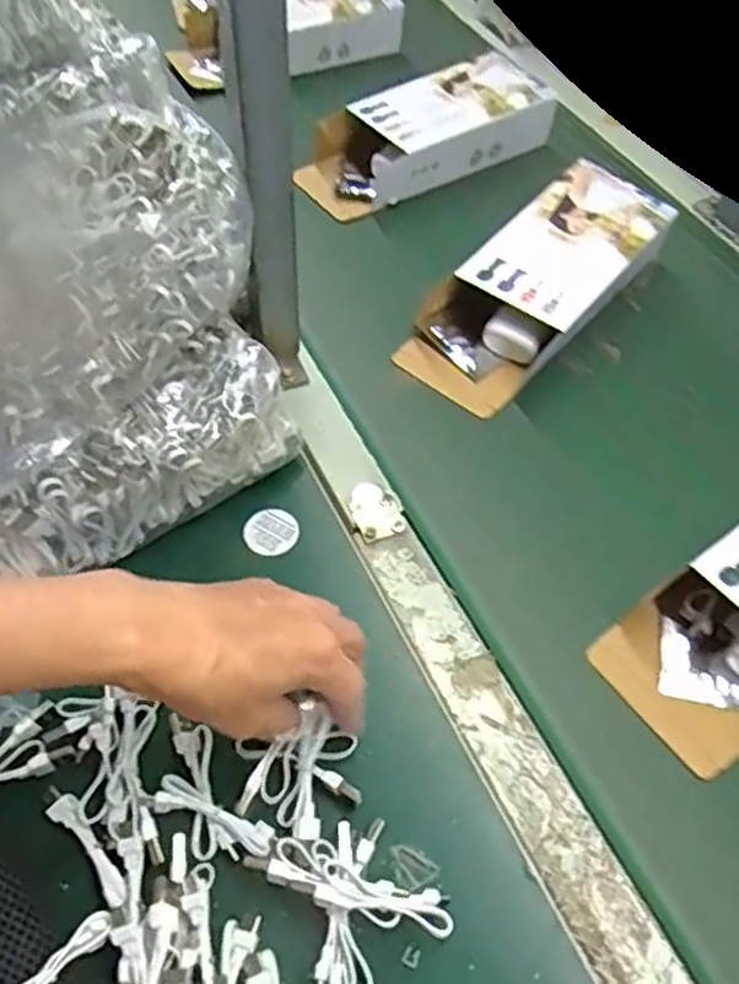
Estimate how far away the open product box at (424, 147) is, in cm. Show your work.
Endpoints: (297, 187), (550, 88)
Real size ~ 26.6 cm
Apparent size = sqrt((550 - 297)**2 + (187 - 88)**2) = 272 px
Focal length ~ 760 px
Distance from the camera = focal length * real size / apparent size = 760 * 26.6 / 272 = 74.3 cm
